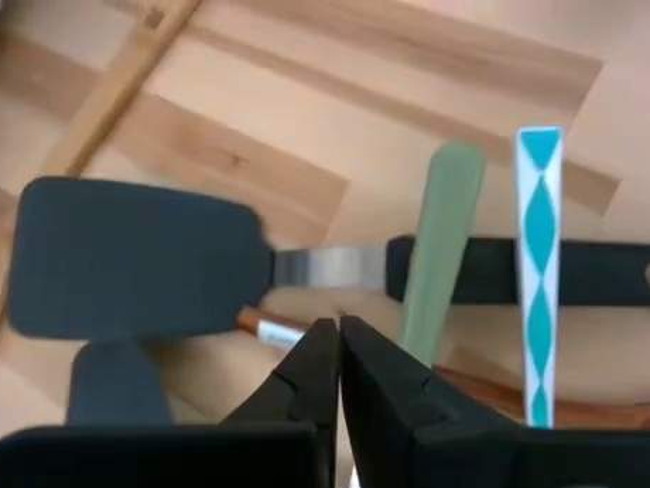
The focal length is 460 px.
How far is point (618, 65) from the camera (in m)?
0.186
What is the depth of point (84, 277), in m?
0.210
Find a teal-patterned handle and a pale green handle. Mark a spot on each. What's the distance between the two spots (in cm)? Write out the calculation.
Teal-patterned handle: pixel (537, 255), depth ≈ 15.7 cm
Pale green handle: pixel (437, 242), depth ≈ 16.5 cm
Offset in the image plane ≈ 3.3 cm
Depth offset = 16.5 - 15.7 = 0.8 cm
Distance = √(offset in the image plane² + depth offset²) = √(3.3² + 0.8²) = 3.4 cm
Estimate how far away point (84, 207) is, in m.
0.213
